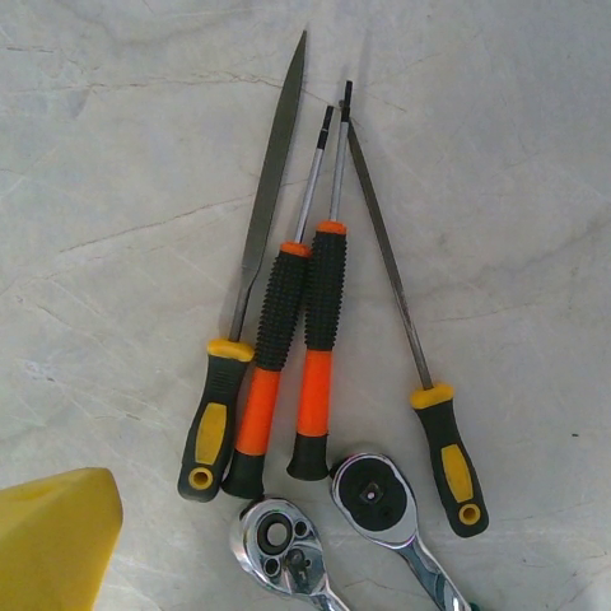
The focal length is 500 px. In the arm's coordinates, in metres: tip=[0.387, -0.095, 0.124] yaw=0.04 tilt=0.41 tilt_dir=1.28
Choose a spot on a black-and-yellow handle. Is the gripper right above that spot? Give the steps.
Black-and-yellow handle: at (457, 486)
Spot straight below the gripper: (333, 385)
Gap right in the picture ~ 0.046 m
Gap up in the picture ~ -0.040 m
Picture right, in the arm's axes = (cos(yaw), sin(yaw)) = (cos(0.04), sin(0.04)) = (0.999, 0.040)
Picture up, in the arm's axes = (-sin(yaw), cos(yaw)) = (-0.040, 0.999)
Move = gap right * picture right + gap up * picture up = 0.046 * (0.999, 0.040) + (-0.040) * (-0.040, 0.999) = (0.048, -0.038) m
Goal = tip + move = (0.387, -0.095) + (0.048, -0.038) = (0.435, -0.133) m
Length of the move = sqrt(0.048**2 + (-0.038)**2) = 0.061 m
Lined up (within 0.02 m)? 0.061 >= 0.02, so no
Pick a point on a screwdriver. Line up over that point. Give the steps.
Screwdriver: at (242, 483)
Spot straight below the gripper: (333, 385)
Gap right in the picture ~ -0.033 m
Gap up in the picture ~ -0.036 m
Picture right, in the arm's axes = (cos(yaw), sin(yaw)) = (cos(0.04), sin(0.04)) = (0.999, 0.040)
Picture up, in the arm's axes = (-sin(yaw), cos(yaw)) = (-0.040, 0.999)
Move = gap right * picture right + gap up * picture up = -0.033 * (0.999, 0.040) + (-0.036) * (-0.040, 0.999) = (-0.032, -0.037) m
Goal = tip + move = (0.387, -0.095) + (-0.032, -0.037) = (0.355, -0.132) m
Length of the move = sqrt((-0.032)**2 + (-0.037)**2) = 0.049 m
Lined up already (within 0.02 m)? 0.049 >= 0.02, so no
